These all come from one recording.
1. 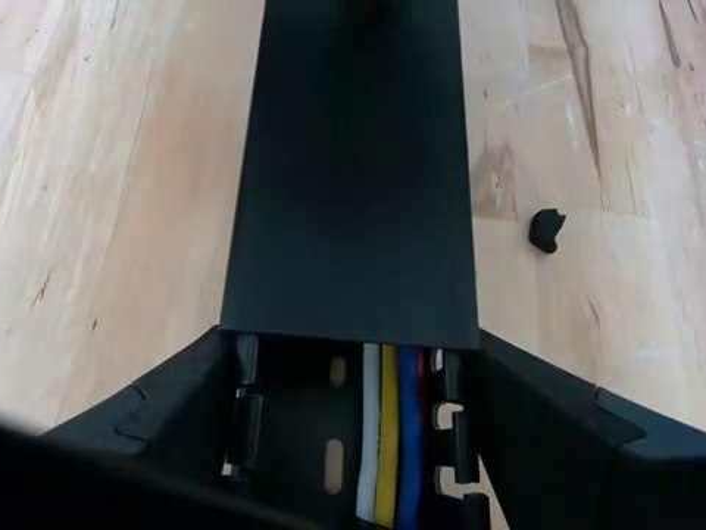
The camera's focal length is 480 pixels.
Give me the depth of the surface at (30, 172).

~145 mm

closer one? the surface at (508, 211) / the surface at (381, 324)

The surface at (381, 324)

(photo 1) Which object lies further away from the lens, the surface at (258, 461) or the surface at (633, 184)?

The surface at (633, 184)

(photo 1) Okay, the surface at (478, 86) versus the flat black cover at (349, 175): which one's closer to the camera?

The flat black cover at (349, 175)

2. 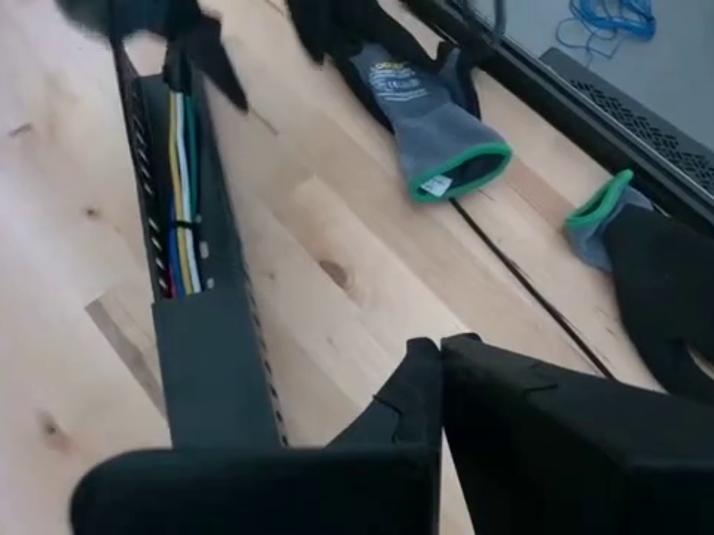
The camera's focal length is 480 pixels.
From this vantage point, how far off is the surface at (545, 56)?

~792 mm

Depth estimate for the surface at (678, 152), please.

~707 mm

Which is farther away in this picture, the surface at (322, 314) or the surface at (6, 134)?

The surface at (6, 134)

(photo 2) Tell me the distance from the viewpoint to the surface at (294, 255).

~336 mm

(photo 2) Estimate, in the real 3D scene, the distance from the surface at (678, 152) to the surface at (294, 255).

~676 mm

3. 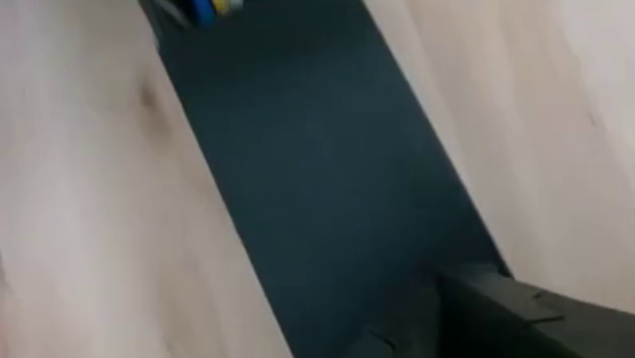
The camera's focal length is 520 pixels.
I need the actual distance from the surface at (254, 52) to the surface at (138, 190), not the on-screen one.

~60 mm

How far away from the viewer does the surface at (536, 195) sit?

~131 mm

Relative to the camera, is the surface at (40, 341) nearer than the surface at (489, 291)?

No

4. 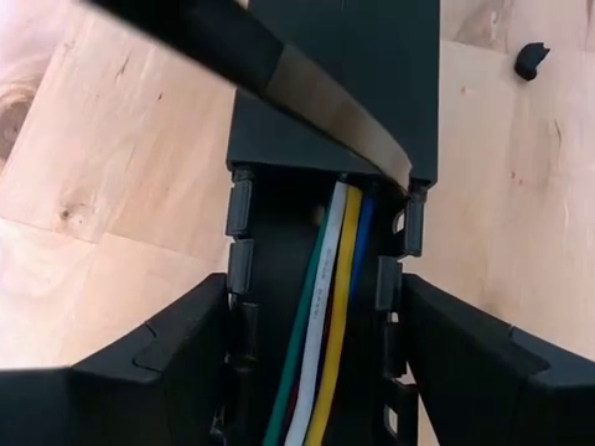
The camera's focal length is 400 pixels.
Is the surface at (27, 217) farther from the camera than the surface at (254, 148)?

Yes

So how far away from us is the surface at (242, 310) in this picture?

~91 mm

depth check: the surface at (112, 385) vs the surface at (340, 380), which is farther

The surface at (340, 380)

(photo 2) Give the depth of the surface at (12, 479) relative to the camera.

~279 mm

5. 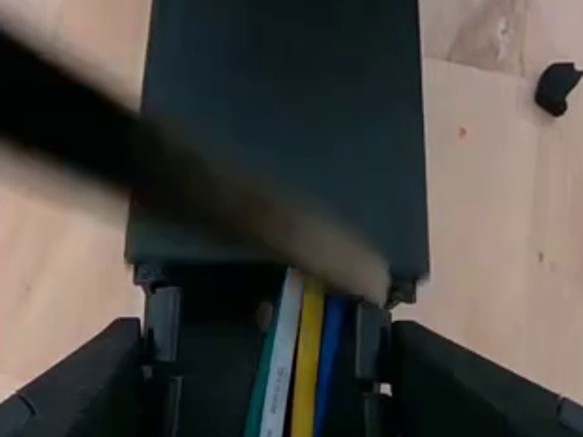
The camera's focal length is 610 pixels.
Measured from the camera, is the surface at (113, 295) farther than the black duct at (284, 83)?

Yes

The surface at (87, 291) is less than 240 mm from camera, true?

Yes

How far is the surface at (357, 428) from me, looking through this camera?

~98 mm

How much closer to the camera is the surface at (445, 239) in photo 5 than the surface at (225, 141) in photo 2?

217 mm

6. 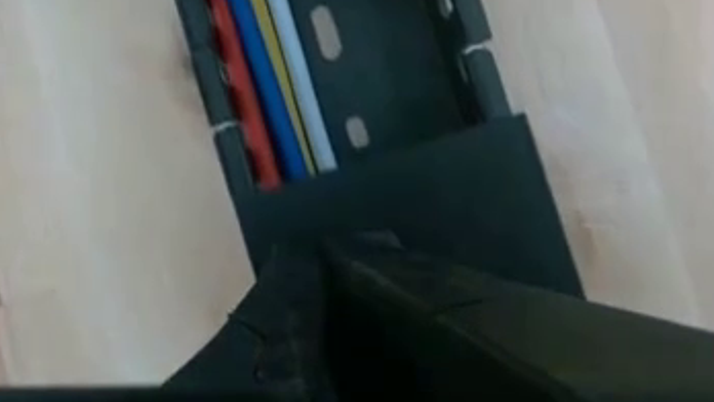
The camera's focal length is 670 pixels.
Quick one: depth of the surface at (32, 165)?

~162 mm

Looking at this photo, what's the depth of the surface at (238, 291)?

~163 mm

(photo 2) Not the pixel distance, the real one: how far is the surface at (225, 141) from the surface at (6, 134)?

~158 mm

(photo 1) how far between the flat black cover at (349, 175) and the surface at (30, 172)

~114 mm

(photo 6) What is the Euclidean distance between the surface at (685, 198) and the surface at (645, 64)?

~31 mm

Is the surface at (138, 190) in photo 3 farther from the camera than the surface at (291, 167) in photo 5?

Yes

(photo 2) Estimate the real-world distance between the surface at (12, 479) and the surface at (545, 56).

~862 mm

